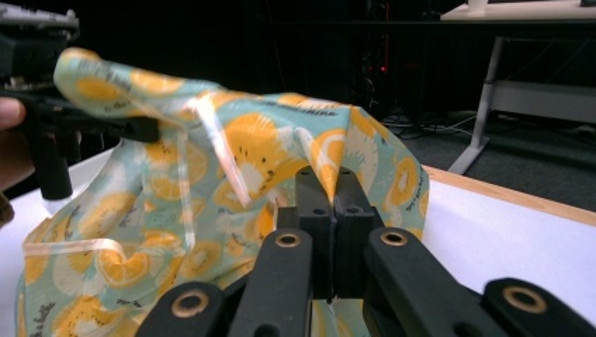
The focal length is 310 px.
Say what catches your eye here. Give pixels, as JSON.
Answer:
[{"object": "bag", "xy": [211, 183]}]

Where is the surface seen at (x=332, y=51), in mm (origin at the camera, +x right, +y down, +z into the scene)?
(182, -608, 1583)

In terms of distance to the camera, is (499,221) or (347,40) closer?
(499,221)

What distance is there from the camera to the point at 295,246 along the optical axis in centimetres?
6.7

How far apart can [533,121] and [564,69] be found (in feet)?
1.11

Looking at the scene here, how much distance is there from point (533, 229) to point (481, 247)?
0.07m

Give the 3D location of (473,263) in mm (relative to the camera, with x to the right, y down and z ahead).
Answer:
(187, 101, 323)

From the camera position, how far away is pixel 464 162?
5.064 feet

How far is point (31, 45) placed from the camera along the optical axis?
22.9 centimetres

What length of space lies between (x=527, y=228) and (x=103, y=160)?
2.179 feet

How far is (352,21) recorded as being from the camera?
45.60 inches

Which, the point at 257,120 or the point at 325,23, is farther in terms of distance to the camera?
the point at 325,23

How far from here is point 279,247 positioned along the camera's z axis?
0.07 m

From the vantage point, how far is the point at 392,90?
2076mm

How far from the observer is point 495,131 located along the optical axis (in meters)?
1.81

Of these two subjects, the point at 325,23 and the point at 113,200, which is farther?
the point at 325,23

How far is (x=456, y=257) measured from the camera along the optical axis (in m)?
0.33

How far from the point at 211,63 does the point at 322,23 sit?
58.1 cm
